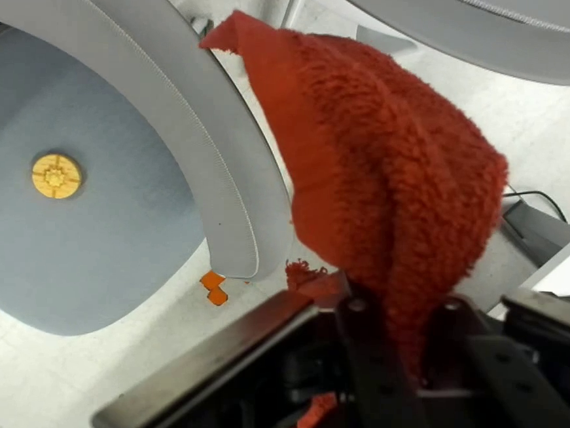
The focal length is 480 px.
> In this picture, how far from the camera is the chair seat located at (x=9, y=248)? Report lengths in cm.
80.9 cm.
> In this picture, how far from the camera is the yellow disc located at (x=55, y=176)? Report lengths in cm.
75.6 cm.
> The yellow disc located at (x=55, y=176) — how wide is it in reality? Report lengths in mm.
About 76 mm.
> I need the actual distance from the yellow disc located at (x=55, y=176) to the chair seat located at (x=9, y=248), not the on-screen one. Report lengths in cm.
approx 16.4 cm
